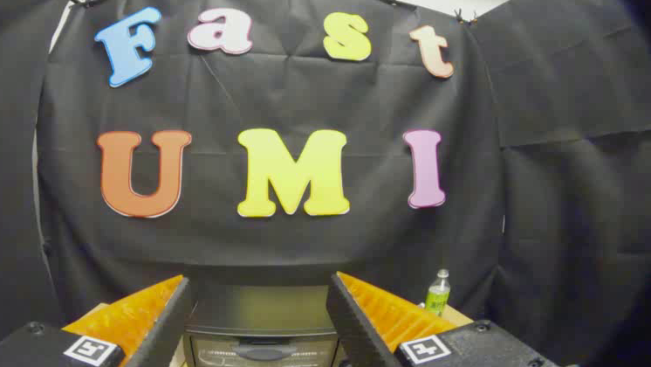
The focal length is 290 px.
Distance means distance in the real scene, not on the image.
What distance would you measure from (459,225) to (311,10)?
1116 mm

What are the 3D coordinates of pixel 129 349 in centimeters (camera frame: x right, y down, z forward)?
(-6.0, 6.6, 6.3)

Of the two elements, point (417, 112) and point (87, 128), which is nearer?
point (87, 128)

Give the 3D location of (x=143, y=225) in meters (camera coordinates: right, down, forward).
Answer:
(-0.531, 0.151, 0.715)

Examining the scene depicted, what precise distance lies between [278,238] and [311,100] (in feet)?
1.74

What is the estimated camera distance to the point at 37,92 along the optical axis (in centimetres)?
54.5

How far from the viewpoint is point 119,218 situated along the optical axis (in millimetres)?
694

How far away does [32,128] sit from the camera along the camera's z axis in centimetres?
55.0

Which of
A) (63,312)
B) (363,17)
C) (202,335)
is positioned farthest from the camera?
(363,17)

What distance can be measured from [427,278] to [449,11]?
56.30 inches

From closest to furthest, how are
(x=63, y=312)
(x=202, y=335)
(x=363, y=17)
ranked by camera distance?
(x=202, y=335) < (x=63, y=312) < (x=363, y=17)

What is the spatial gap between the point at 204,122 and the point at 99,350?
0.88 meters

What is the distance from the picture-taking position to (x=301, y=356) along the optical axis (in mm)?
406

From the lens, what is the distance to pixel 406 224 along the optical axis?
0.94 meters

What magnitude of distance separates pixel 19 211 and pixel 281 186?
0.88 m

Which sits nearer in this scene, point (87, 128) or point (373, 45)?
point (87, 128)

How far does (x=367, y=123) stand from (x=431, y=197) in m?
0.37

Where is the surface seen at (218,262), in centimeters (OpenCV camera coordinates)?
(-30.0, 26.8, 75.9)

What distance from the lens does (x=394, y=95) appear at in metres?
1.01

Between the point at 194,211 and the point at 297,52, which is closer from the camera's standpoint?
the point at 194,211

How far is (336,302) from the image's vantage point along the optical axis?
0.443ft

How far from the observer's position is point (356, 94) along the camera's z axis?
98.1cm

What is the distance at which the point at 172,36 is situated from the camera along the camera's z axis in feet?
2.65
